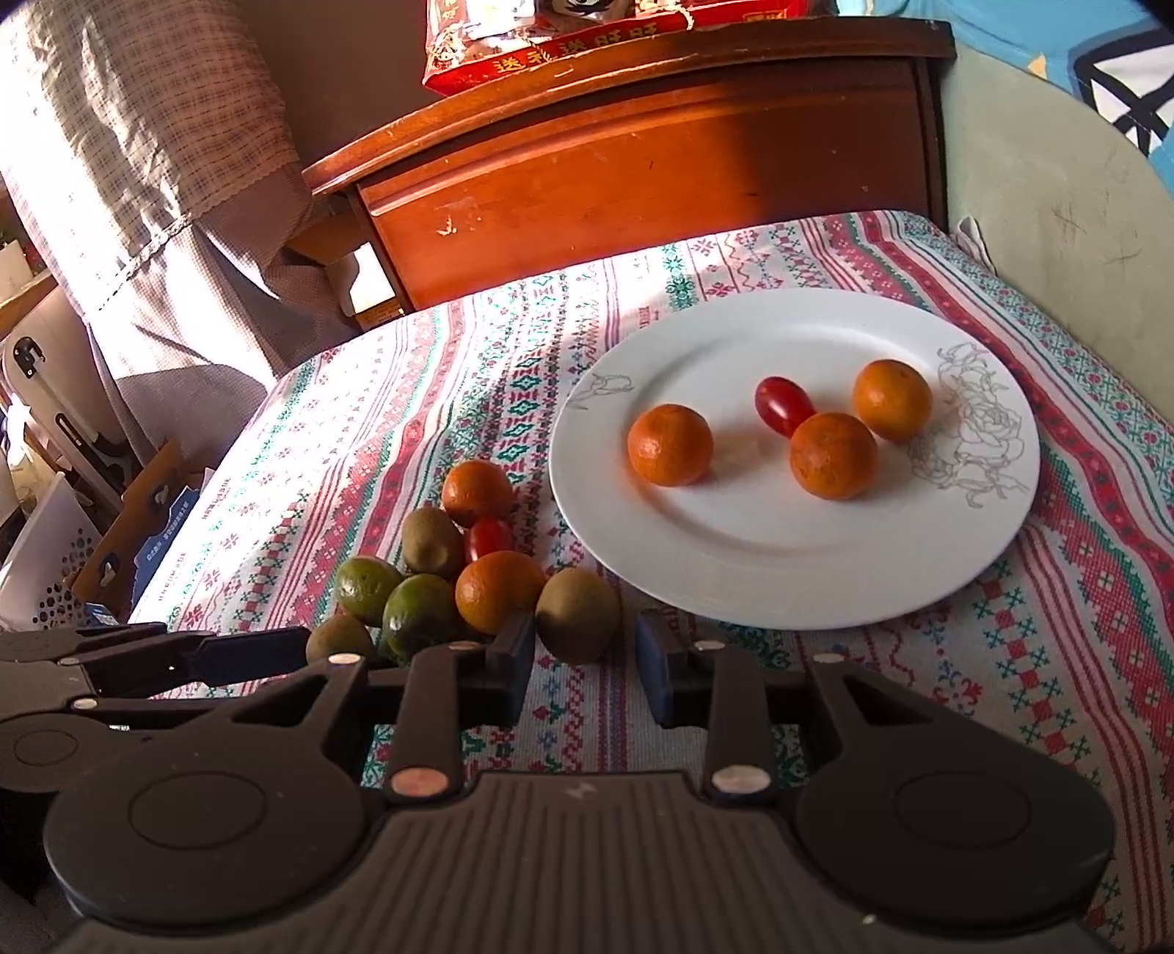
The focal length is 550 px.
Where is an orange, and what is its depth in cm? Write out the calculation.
Location: (499, 591)
Opposite edges: (460, 613), (538, 564)
Apparent size = √((538 − 460)² + (613 − 564)²) = 92 px
True size ≈ 3.1 cm
Depth = focal length × true size / apparent size = 550 × 3.1 / 92 = 18.5 cm
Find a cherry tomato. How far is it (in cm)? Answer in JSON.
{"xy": [783, 404], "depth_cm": 19.9}
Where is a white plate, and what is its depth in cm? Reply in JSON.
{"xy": [734, 572], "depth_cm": 16.5}
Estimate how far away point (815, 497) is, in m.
0.181
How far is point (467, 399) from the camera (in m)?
0.308
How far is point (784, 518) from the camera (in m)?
0.179
